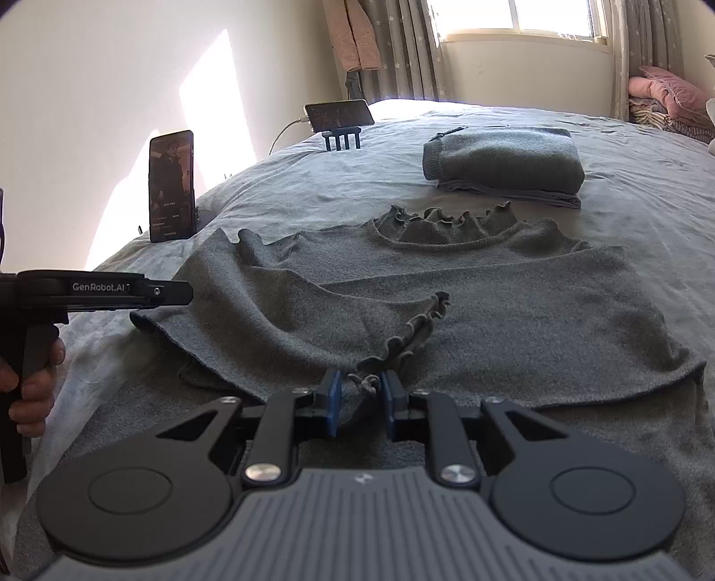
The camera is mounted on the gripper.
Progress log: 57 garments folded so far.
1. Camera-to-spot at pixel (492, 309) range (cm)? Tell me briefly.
20.6 cm, roughly.
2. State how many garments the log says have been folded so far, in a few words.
57 garments
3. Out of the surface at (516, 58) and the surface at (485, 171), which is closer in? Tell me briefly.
That would be the surface at (485, 171).
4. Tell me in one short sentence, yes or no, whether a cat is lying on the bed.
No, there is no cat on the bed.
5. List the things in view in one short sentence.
There is a bed with a grey sheet, a spread-out grey cloth item, a folded grey bundle, two phone-like devices, a window, curtains, pink bedding and a hand holding a black device.
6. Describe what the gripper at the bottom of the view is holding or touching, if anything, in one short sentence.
The gripper's fingertips are at the ruffled edge of a grey piece of fabric.
